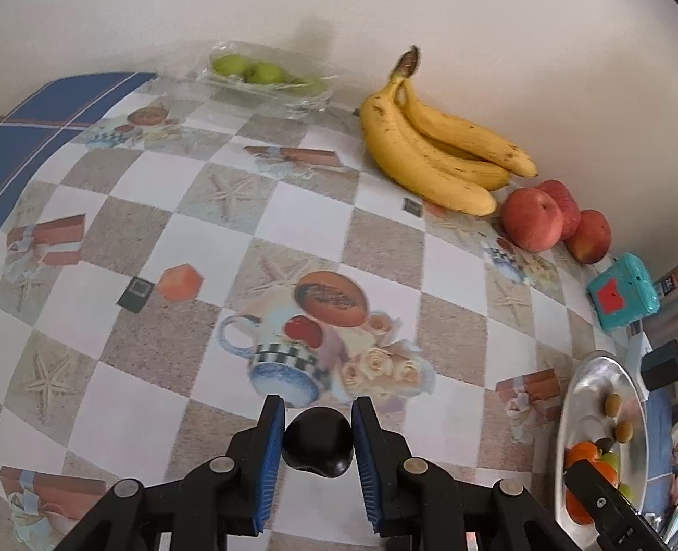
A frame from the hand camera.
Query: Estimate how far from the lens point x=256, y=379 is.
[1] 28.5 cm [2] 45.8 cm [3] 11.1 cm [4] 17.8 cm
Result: 4
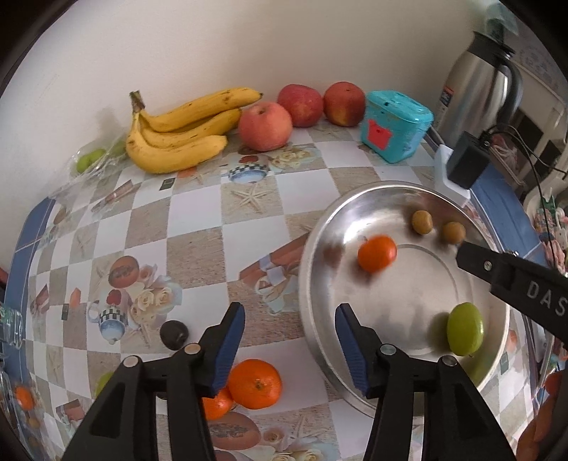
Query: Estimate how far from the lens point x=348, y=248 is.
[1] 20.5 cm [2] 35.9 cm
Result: 1
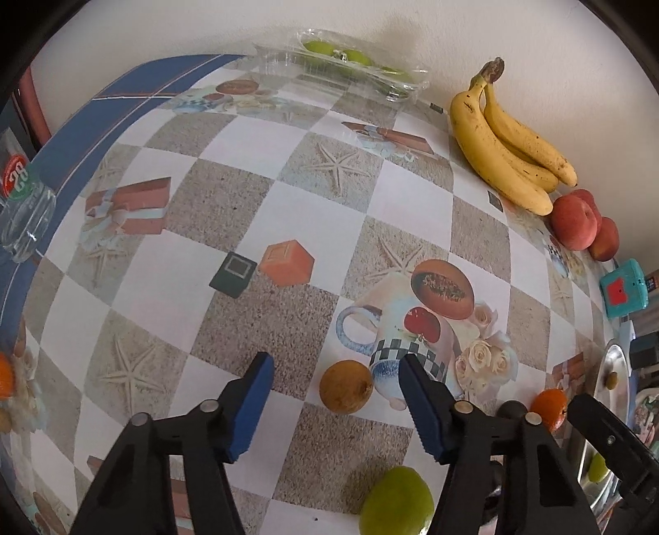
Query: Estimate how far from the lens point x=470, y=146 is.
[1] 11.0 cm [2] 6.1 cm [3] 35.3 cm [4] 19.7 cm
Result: 4
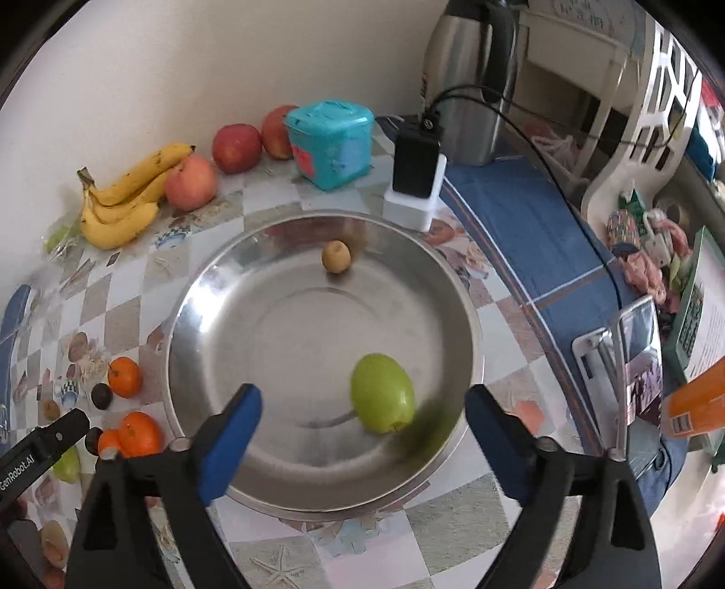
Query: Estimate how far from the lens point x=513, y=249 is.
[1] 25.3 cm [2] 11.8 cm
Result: 1
